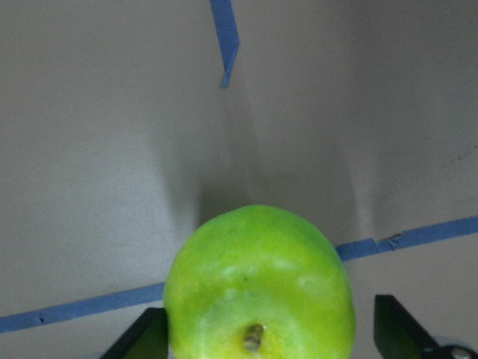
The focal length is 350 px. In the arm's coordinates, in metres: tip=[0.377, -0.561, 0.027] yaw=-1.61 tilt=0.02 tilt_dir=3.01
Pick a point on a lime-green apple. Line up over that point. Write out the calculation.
Lime-green apple: at (258, 287)
Where the gripper would land: (266, 304)
Error right in the picture ≈ -0.005 m
Error up in the picture ≈ 0.026 m
Picture right, in the arm's axes = (cos(yaw), sin(yaw)) = (cos(-1.61), sin(-1.61)) = (-0.039, -0.999)
Picture up, in the arm's axes = (-sin(yaw), cos(yaw)) = (0.999, -0.039)
Move = error right × picture right + error up × picture up = -0.005 × (-0.039, -0.999) + 0.026 × (0.999, -0.039) = (0.026, 0.004) m
New position = tip + move = (0.377, -0.561) + (0.026, 0.004) = (0.403, -0.557) m
Distance to move = √(0.026² + 0.004²) = 0.026 m
Lined up before moving (within 0.02 m)? 0.026 ≥ 0.02, so no
